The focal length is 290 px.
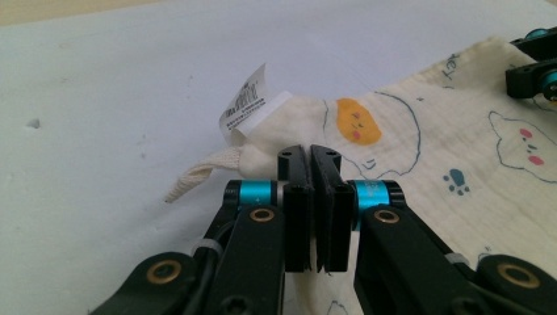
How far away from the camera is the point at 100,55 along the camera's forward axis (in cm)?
18.2

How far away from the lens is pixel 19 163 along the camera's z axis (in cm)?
13.3

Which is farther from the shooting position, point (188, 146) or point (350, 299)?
point (188, 146)

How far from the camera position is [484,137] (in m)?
0.192

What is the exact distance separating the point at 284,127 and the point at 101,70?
0.407 feet

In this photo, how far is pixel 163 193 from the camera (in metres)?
0.135

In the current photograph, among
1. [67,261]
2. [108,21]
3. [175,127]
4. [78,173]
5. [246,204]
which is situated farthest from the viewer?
[108,21]

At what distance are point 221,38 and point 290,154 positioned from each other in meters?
0.143

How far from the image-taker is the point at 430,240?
6.3 centimetres

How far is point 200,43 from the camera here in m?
0.203

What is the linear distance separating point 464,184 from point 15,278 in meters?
0.218

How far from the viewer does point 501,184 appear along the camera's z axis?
170mm

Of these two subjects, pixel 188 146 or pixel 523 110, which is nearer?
pixel 188 146

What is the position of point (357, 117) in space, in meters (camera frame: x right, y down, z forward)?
(0.051, -0.026, 0.182)

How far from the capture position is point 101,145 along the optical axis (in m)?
0.145

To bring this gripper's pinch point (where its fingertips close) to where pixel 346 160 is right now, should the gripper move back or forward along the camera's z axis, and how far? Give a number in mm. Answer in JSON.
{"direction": "forward", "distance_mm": 49}

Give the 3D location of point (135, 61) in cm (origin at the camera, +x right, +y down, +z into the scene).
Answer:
(-9.3, -6.3, 18.4)

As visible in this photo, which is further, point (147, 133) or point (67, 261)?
point (147, 133)

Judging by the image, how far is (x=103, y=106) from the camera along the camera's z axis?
15.9 centimetres

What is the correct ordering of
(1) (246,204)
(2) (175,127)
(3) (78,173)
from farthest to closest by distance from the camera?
(2) (175,127)
(3) (78,173)
(1) (246,204)

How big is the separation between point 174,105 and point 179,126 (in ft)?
0.054

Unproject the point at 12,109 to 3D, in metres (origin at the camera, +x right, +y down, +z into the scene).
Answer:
(-0.141, -0.025, 0.150)

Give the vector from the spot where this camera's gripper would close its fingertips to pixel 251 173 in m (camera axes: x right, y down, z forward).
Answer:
(-0.021, 0.000, 0.011)

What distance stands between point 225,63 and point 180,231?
0.391 feet

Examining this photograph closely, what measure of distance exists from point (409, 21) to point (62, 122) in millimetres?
289

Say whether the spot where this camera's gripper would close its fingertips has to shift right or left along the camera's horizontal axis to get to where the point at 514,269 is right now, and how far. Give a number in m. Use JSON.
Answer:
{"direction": "right", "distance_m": 0.036}

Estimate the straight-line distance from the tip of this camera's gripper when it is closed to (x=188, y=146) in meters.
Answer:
0.071
